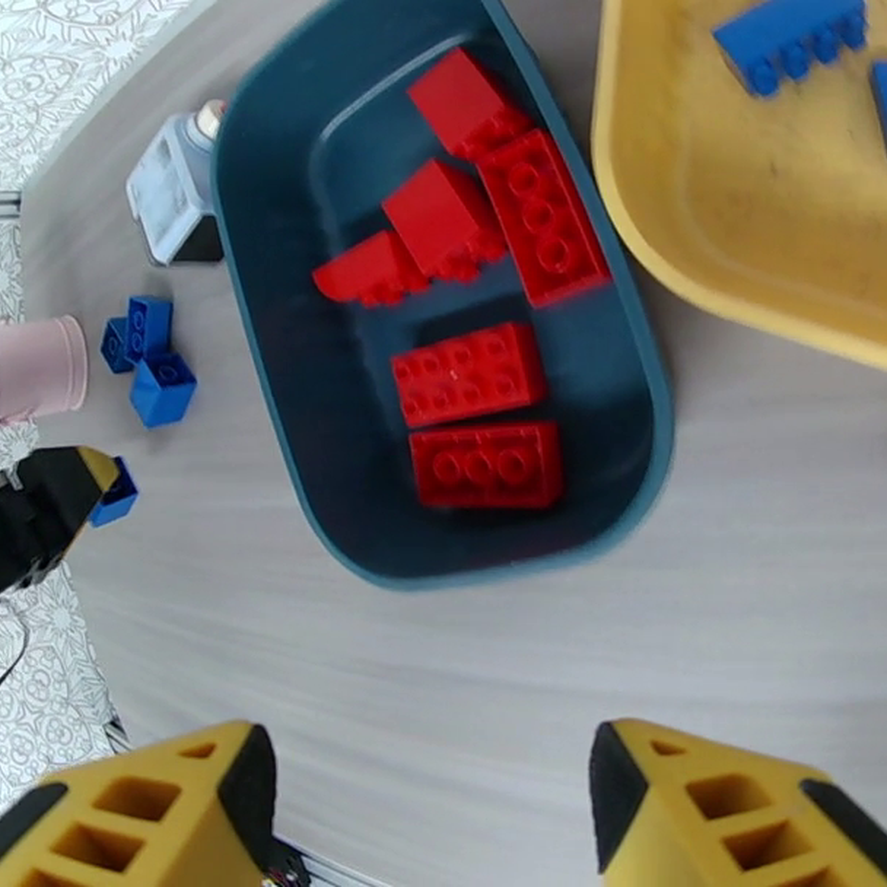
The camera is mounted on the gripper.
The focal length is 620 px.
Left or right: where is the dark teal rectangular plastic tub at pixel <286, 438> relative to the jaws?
left

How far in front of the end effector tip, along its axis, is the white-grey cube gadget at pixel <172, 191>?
26.8 cm

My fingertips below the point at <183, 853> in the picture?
no

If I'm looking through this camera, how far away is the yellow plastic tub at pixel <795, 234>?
18.8 cm

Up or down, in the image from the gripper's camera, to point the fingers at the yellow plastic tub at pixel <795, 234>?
up

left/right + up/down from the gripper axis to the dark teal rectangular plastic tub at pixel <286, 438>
6.8 cm left, 3.0 cm down

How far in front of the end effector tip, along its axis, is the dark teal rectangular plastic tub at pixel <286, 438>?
17.5 cm

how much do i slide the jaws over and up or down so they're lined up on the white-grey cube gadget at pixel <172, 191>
15.0 cm left, 7.6 cm up

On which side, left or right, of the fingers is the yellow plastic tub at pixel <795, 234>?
right

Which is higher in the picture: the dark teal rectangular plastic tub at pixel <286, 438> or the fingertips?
the dark teal rectangular plastic tub at pixel <286, 438>

